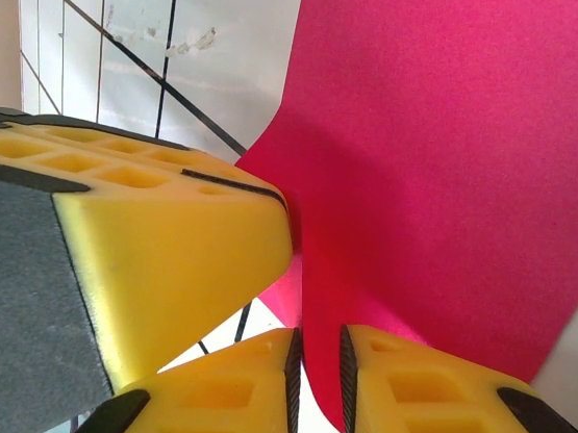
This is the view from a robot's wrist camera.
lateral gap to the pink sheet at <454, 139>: 2.9 cm to the right
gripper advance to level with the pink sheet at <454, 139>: 1.7 cm
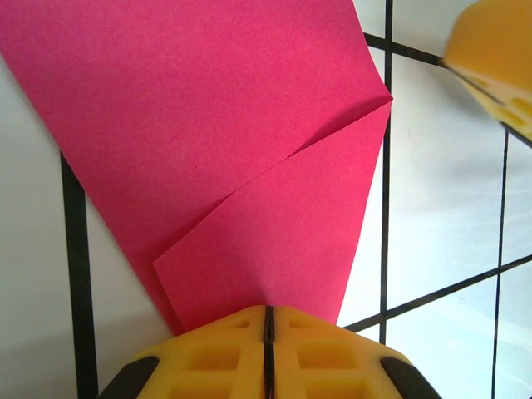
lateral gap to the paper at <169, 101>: 2.3 cm to the left
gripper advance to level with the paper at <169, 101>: 0.9 cm
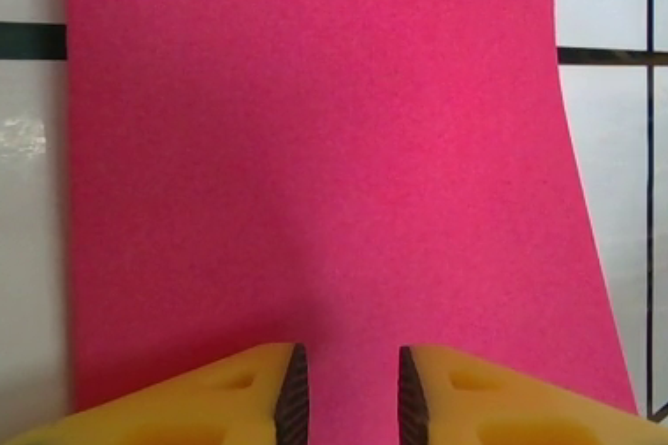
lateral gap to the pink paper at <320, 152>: 0.5 cm to the left
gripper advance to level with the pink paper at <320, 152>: 2.0 cm
